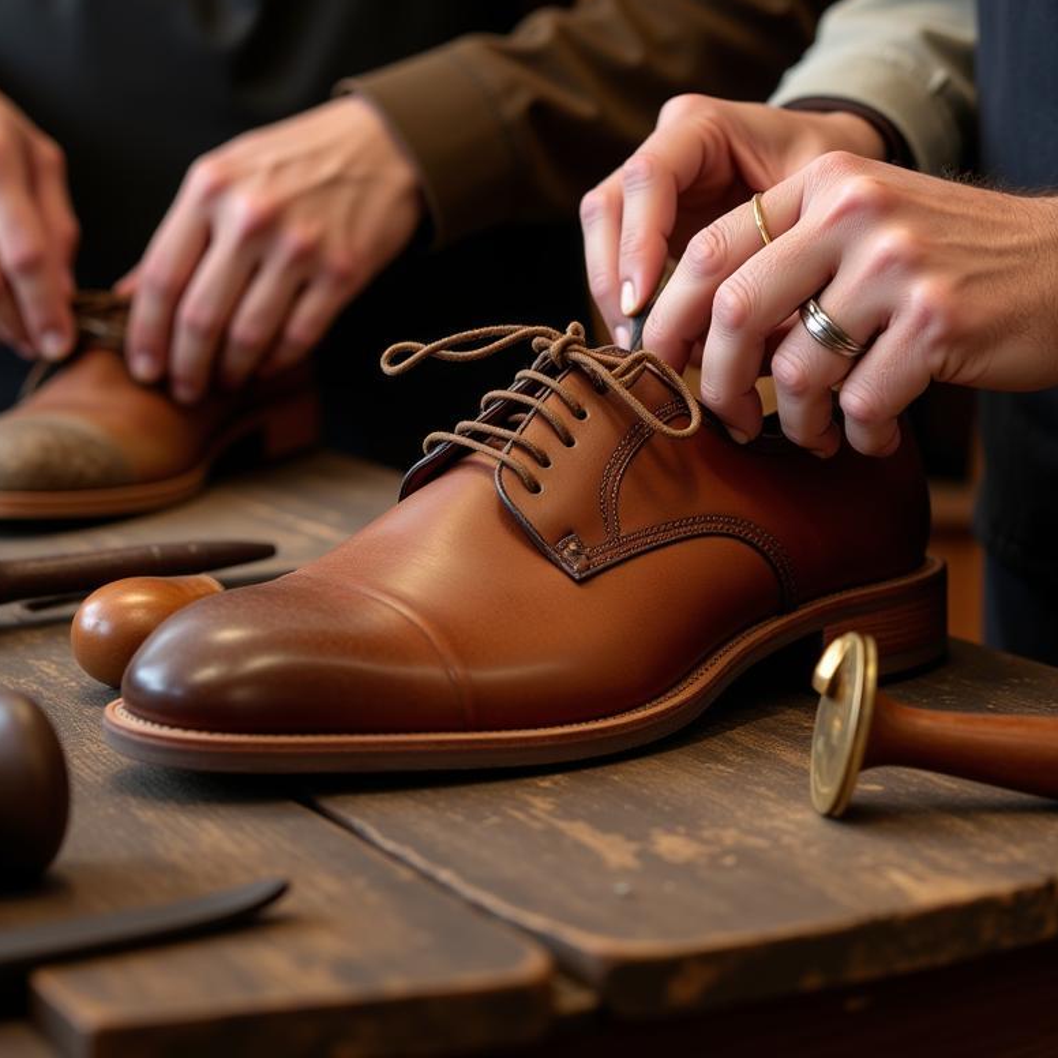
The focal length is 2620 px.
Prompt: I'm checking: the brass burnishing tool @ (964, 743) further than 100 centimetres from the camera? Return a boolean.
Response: false

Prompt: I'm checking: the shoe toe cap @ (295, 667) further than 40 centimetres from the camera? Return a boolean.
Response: true

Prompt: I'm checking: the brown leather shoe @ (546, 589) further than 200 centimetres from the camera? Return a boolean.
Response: false

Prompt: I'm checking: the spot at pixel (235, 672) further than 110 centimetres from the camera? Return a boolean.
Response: false

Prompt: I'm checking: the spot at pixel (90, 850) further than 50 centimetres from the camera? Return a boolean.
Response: true

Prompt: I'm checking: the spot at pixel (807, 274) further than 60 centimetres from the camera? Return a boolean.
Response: true

